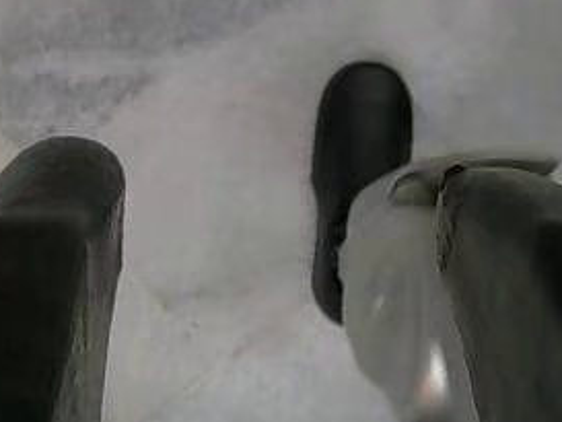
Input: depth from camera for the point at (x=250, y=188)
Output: 0.64 meters
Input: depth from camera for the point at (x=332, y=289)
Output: 0.66 meters
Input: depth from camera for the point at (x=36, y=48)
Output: 0.61 meters
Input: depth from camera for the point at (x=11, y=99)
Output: 0.62 meters
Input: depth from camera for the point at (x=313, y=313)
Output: 0.67 meters
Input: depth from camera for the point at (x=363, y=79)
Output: 0.61 meters
